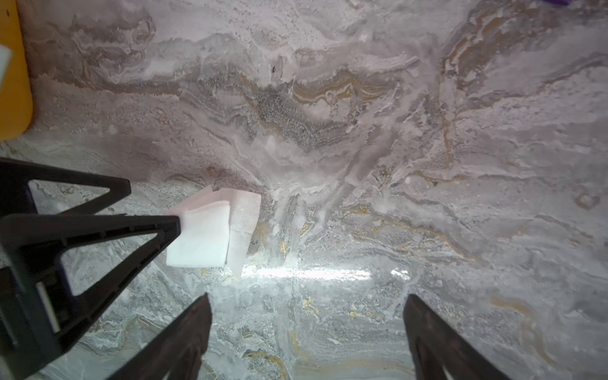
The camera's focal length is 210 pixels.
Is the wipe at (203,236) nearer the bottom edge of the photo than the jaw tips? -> No.
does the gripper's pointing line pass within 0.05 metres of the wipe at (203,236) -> no
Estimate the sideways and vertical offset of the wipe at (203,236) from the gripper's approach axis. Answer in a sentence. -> Move 0.086 metres to the left and 0.027 metres down.
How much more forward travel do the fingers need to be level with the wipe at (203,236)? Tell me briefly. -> About 0.079 metres along the axis.
